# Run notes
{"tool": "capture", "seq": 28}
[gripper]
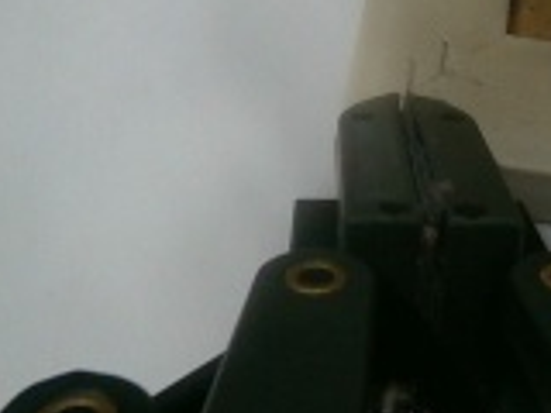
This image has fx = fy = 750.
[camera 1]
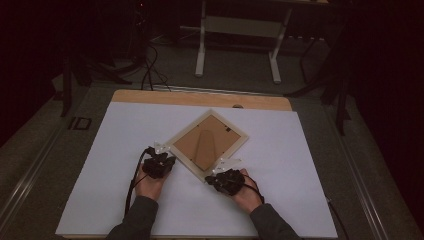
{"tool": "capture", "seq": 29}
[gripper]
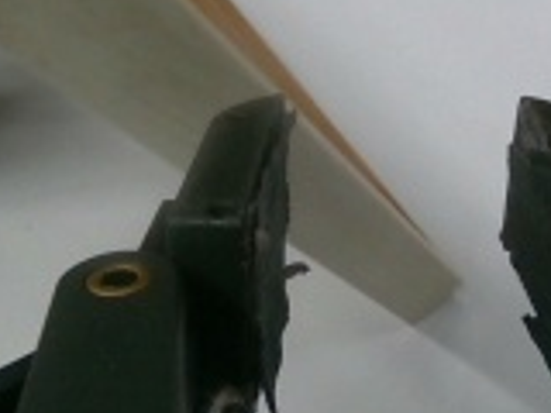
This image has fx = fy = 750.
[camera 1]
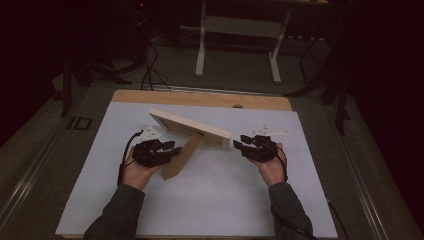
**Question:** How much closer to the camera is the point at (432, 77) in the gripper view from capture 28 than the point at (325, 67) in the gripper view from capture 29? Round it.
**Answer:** 14 centimeters.

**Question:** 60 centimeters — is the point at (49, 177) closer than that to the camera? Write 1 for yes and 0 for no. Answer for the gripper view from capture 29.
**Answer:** 1

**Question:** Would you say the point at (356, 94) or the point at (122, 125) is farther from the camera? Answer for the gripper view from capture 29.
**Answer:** The point at (356, 94).

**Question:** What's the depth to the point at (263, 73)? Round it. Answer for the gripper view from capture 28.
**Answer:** 17 centimeters.

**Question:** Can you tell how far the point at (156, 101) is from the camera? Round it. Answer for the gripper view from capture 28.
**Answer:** 17 centimeters.

